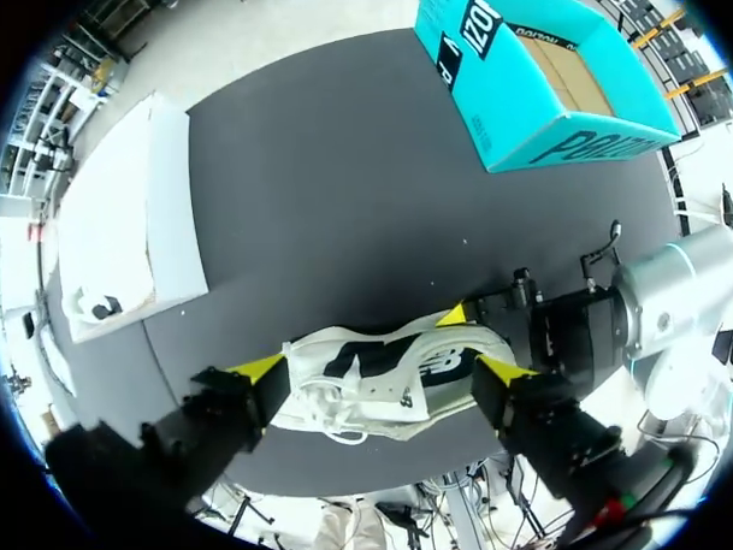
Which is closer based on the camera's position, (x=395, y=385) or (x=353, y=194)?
(x=395, y=385)

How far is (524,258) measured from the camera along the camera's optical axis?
0.28 meters

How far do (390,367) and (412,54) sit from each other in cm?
40.8

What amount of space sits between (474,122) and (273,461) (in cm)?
56.4

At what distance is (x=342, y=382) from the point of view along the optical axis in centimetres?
21.3

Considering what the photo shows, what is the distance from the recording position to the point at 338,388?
0.21 meters

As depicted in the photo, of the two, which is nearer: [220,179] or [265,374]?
[265,374]

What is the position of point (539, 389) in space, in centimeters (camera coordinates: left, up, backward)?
(-5.4, -3.6, -6.0)

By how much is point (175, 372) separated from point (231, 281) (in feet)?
0.69

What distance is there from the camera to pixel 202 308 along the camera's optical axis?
0.29 meters

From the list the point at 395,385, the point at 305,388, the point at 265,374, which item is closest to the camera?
the point at 265,374

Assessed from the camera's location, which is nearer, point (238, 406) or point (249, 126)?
point (238, 406)

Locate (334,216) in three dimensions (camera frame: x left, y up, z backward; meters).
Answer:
(0.037, 0.067, -0.281)

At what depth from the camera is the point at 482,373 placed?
93mm

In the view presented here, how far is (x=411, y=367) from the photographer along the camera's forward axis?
0.653 feet

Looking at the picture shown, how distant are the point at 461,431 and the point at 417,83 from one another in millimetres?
489

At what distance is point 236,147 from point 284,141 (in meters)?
0.07

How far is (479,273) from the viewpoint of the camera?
0.28 m

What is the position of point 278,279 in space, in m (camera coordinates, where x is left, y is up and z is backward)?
(0.104, -0.006, -0.287)

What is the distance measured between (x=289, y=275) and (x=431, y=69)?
0.34m

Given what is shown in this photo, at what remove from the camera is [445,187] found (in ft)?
0.90

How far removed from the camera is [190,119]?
27.7cm

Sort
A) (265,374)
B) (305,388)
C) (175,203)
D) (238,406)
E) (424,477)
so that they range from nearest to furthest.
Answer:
(238,406)
(265,374)
(305,388)
(175,203)
(424,477)
